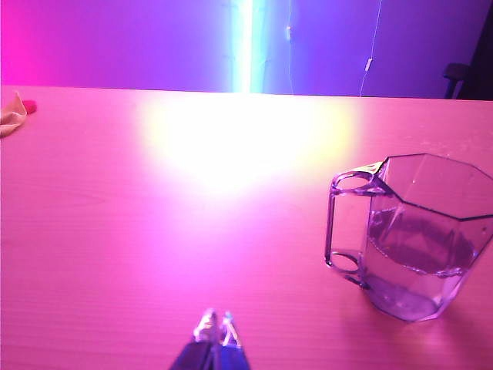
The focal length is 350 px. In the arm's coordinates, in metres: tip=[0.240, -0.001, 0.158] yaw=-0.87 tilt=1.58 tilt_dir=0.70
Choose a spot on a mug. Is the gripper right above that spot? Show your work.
Mug: at (416, 232)
Spot straight below the gripper: below the picture
Error right in the picture ≈ 0.108 m
Error up in the picture ≈ 0.111 m
Picture right, in the arm's axes = (cos(yaw), sin(yaw)) = (cos(-0.87), sin(-0.87)) = (0.645, -0.764)
Picture up, in the arm's axes = (-sin(yaw), cos(yaw)) = (0.764, 0.645)
Move = error right * picture right + error up * picture up = 0.108 * (0.645, -0.764) + 0.111 * (0.764, 0.645) = (0.154, -0.011) m
Goal = tip + move = (0.240, -0.001) + (0.154, -0.011) = (0.394, -0.012) m
Length of the move = sqrt(0.154^2 + (-0.011)^2) = 0.154 m
Lined up (within 0.02 m)? 0.154 >= 0.02, so no
